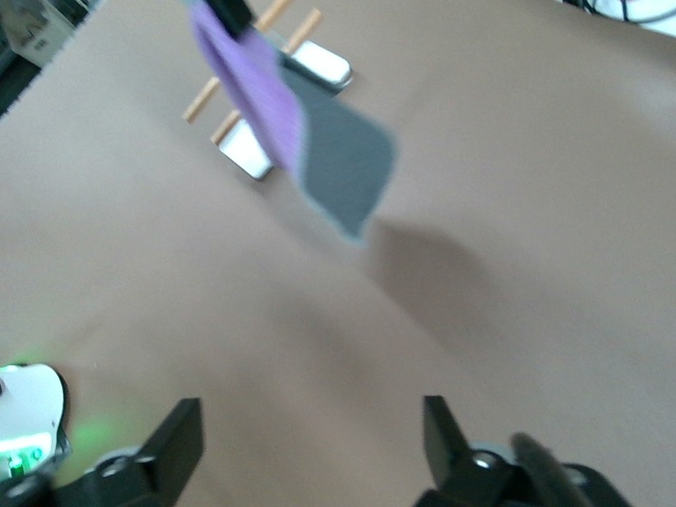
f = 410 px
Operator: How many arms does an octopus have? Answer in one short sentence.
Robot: An octopus has eight arms.
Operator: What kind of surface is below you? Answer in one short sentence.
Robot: It's a plain, smooth beige or light brown surface.
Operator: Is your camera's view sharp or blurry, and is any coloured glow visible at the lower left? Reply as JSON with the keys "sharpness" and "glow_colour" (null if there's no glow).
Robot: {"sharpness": "blurry", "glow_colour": "green"}
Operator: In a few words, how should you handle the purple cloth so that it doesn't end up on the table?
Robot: Grip it firmly and lift slowly.
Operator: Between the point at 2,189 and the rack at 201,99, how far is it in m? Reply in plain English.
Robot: Estimated: 0.615 meters.
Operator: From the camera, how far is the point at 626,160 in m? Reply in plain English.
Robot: That's 0.494 meters.
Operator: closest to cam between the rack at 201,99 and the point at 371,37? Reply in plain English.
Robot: The closer one is the rack at 201,99.
